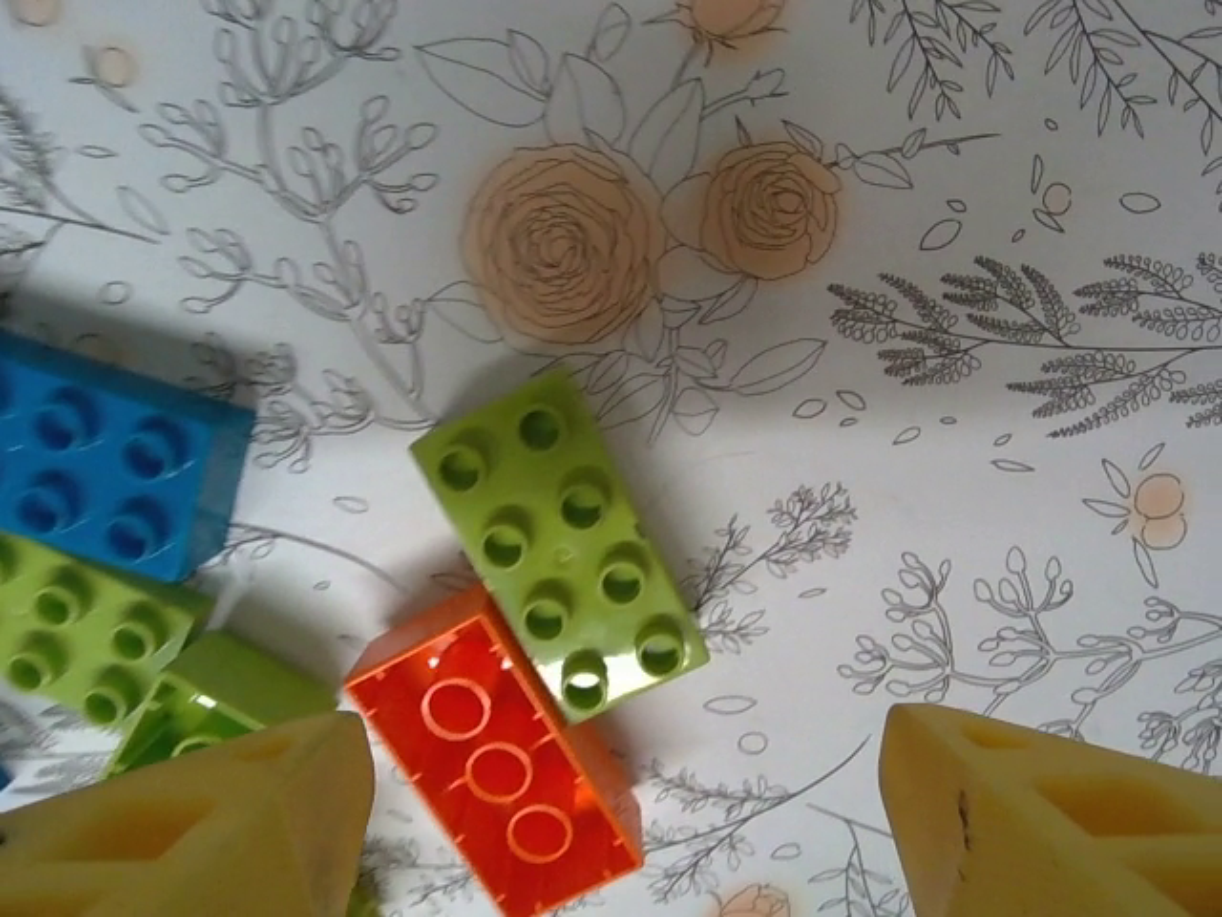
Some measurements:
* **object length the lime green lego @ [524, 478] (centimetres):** 6
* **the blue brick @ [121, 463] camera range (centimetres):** 13
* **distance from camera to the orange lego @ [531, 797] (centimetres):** 15
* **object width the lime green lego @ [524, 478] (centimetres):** 3
